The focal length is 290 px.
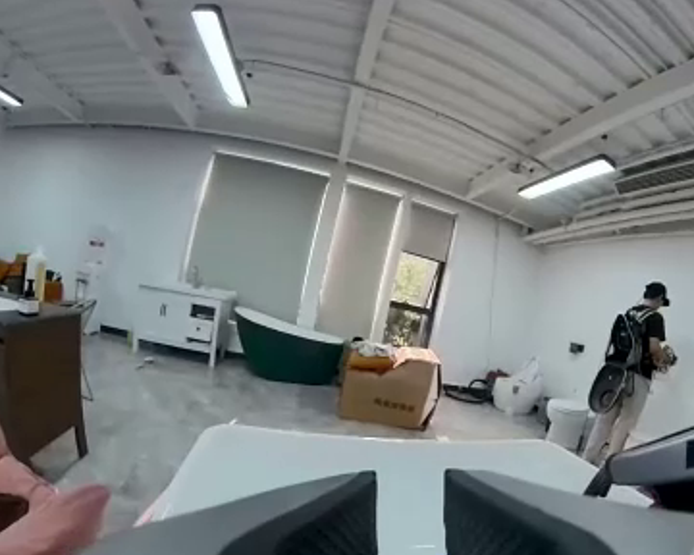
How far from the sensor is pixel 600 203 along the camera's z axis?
9.028ft

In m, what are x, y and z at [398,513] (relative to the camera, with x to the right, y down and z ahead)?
(0.126, 0.727, 0.708)

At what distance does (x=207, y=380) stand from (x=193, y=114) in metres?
3.083

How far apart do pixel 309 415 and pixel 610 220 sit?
386.5 cm

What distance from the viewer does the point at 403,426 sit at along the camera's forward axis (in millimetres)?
2319

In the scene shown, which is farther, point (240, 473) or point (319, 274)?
point (319, 274)

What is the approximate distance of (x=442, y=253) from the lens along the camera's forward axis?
13.794 ft

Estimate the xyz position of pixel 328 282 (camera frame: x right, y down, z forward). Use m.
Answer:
(-0.248, 0.062, 3.987)

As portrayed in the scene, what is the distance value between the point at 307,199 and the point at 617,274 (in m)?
4.133

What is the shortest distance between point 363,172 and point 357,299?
1761 mm

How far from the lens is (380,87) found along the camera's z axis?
2530 millimetres

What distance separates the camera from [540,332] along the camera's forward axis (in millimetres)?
3771

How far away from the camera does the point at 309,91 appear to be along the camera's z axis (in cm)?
283.9

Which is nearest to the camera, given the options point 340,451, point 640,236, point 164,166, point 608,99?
point 340,451

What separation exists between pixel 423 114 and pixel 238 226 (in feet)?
8.436

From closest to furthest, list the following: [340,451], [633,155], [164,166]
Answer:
1. [340,451]
2. [633,155]
3. [164,166]

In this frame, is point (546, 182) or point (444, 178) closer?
point (546, 182)

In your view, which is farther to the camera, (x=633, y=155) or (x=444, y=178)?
(x=444, y=178)

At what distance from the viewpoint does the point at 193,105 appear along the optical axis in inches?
129.51

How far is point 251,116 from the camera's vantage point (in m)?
3.515

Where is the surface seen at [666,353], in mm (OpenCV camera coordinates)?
(2646, 526, 1471)

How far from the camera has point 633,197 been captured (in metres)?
2.207

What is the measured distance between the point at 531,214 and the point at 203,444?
4.781m
